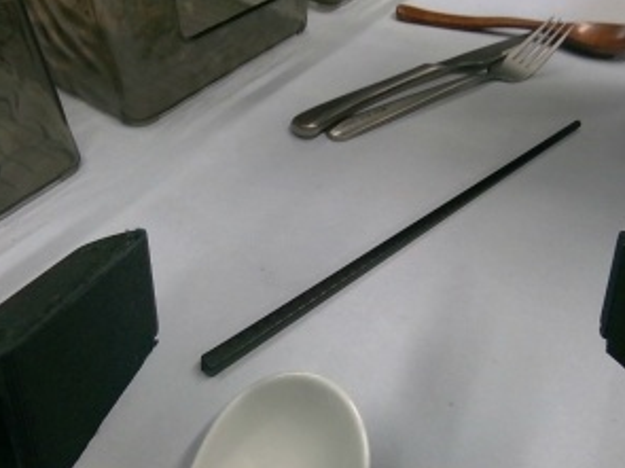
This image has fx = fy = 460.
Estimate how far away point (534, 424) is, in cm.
14.3
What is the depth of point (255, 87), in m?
0.255
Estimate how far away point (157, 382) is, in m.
0.140
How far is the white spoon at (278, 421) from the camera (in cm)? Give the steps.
Real size ≈ 4.1 cm
Edge pixels: (215, 421), (361, 421)
Apparent size = 361 − 215 = 146 px
Depth = focal length × real size ÷ apparent size = 460 × 4.1 ÷ 146 = 12.9 cm
